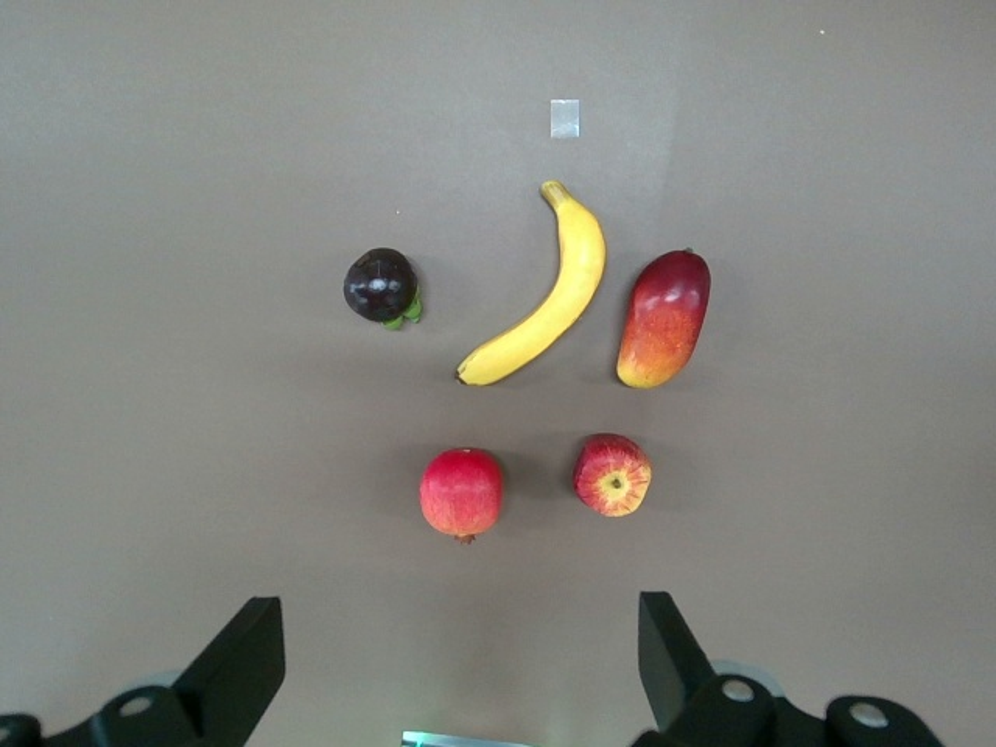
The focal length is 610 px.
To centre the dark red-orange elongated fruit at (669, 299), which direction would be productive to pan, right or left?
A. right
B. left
A
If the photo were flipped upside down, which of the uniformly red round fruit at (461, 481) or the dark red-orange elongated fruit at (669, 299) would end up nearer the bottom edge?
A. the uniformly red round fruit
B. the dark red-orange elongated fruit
B
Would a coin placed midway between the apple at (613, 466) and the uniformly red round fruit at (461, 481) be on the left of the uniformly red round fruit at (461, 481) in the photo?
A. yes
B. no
B
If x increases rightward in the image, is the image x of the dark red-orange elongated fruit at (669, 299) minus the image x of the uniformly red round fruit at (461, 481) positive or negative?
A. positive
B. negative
A
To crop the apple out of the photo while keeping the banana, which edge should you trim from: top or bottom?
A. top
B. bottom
B
